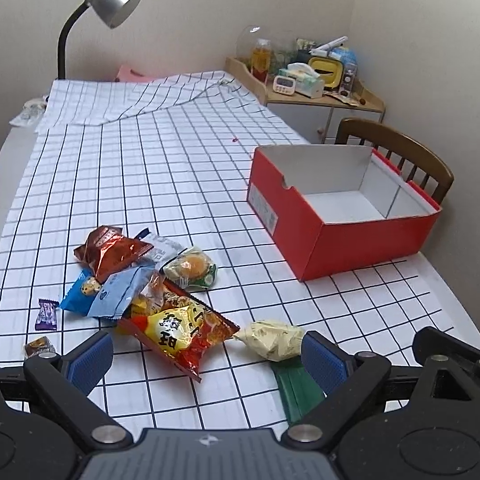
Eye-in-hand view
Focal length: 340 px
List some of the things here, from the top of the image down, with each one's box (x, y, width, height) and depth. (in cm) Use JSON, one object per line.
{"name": "brown wooden chair", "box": [335, 118, 119, 86], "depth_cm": 95.7}
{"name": "red open box", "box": [247, 145, 194, 136], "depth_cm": 61.0}
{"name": "small brown packet", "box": [74, 226, 79, 57], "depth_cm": 40.4}
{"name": "blue snack packet", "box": [88, 267, 67, 52], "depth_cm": 34.6}
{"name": "blue snack packet", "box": [59, 269, 42, 47], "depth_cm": 37.6}
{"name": "red and yellow snack bag", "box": [128, 281, 111, 100], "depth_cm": 32.8}
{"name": "small purple packet", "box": [35, 299, 24, 32], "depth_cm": 37.2}
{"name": "pale yellow snack packet", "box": [233, 320, 72, 41], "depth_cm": 34.7}
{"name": "small brown packet", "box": [24, 336, 32, 23], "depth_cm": 32.7}
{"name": "green packet", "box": [270, 356, 55, 69], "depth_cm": 33.5}

